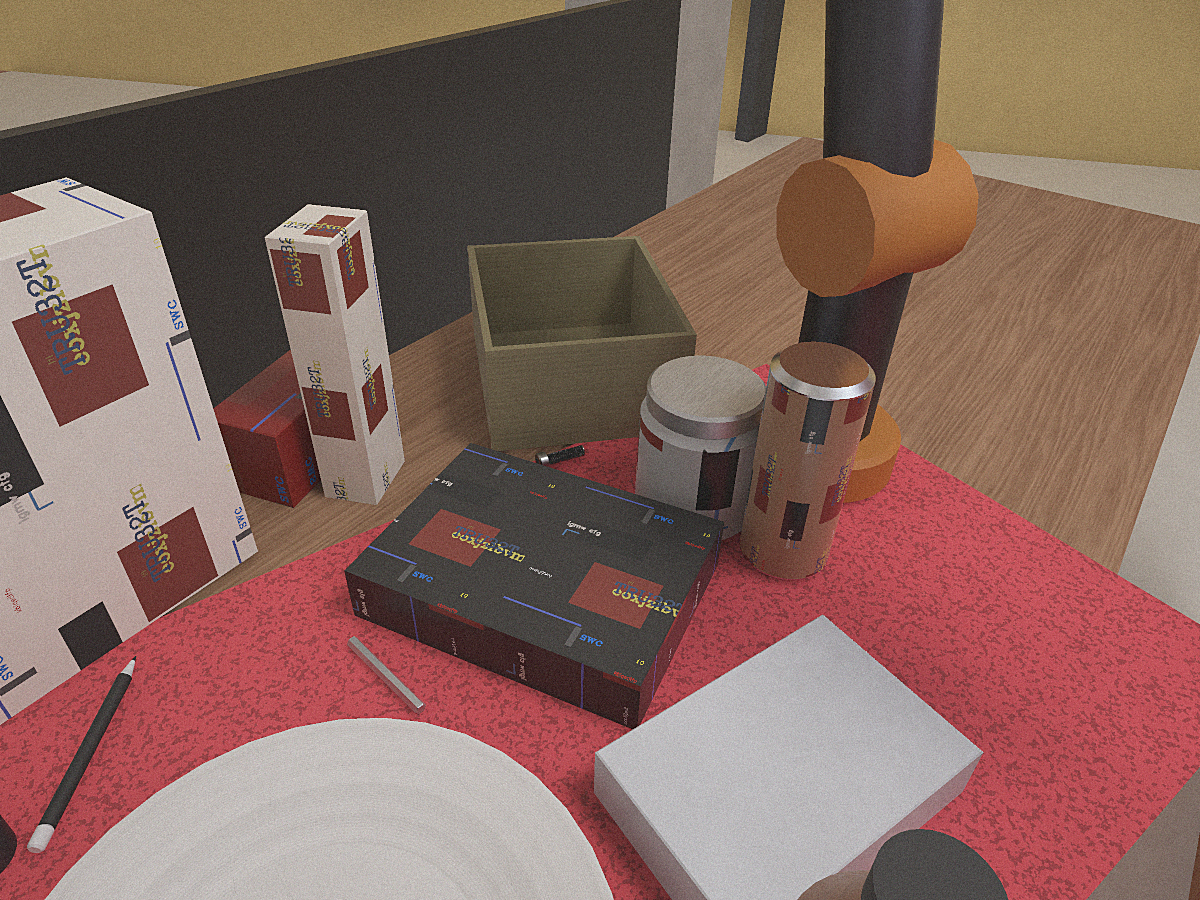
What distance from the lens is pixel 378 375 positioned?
0.51 metres

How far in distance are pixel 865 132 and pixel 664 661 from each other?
0.29m

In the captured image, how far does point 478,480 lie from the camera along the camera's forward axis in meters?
0.50

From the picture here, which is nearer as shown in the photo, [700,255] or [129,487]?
[129,487]

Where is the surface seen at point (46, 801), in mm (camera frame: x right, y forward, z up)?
(-246, 369, -156)

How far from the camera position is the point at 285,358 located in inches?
22.27

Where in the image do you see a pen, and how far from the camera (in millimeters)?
(80, 762), 377 millimeters

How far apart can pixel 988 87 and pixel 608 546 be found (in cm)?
337.7

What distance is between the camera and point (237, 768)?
0.36m

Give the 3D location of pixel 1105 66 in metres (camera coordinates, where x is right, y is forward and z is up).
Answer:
(1.841, 3.029, 1.397)

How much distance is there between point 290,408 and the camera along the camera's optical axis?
519 mm

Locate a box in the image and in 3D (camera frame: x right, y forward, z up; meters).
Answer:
(542, 579), at (-0.030, 0.433, -0.067)

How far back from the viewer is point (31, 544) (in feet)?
1.24

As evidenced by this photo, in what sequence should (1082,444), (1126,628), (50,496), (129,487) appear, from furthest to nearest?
(1082,444) > (1126,628) > (129,487) > (50,496)

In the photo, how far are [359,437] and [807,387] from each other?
0.27 meters

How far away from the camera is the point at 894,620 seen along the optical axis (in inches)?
18.29

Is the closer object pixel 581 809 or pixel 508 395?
pixel 581 809

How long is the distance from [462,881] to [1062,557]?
394mm

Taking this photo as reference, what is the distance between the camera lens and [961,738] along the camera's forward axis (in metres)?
0.37
